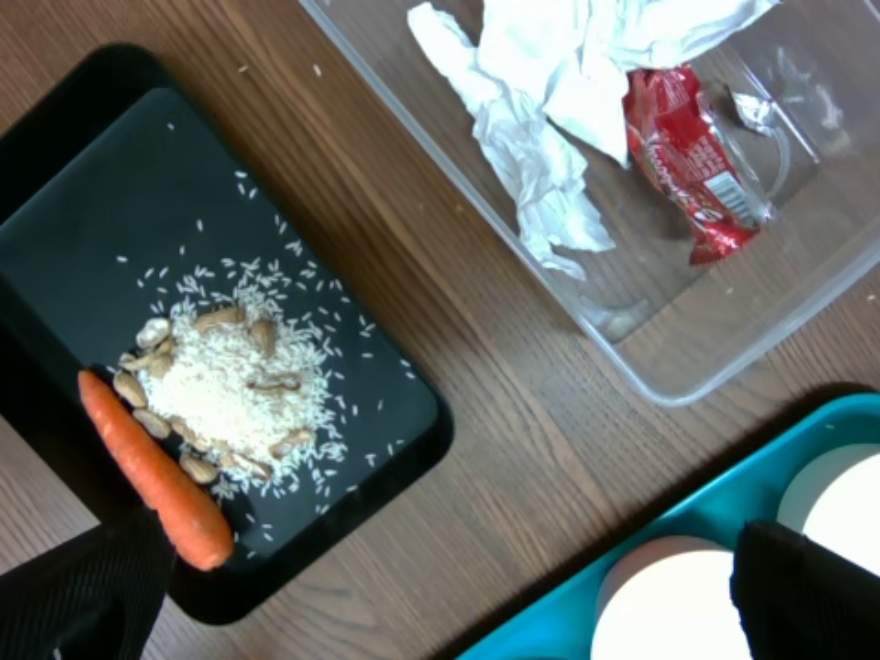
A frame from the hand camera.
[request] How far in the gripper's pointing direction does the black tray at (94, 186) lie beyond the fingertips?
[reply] ~26.1 cm.
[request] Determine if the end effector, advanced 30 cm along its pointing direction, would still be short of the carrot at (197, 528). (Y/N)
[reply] N.
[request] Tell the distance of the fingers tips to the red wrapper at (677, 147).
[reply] ~27.7 cm.
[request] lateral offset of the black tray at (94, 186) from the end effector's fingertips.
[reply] Left by 20.1 cm.
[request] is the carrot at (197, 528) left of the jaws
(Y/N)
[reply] Y.
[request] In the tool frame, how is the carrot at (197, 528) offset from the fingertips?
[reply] Left by 14.1 cm; down by 16.9 cm; forward by 17.4 cm.
